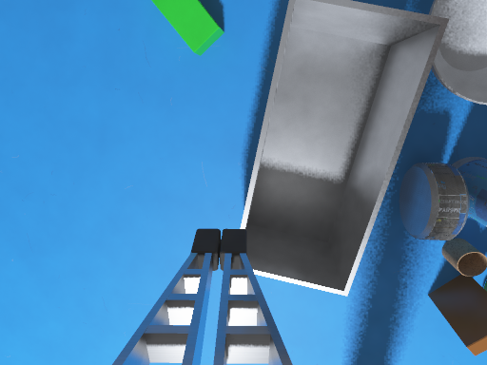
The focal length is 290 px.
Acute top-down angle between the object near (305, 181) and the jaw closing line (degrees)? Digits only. 79
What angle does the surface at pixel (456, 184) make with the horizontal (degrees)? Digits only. 43
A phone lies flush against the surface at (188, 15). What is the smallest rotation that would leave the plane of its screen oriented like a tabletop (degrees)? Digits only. 0
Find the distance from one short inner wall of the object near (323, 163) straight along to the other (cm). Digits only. 24.8
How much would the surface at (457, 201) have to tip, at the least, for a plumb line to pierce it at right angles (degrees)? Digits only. 20
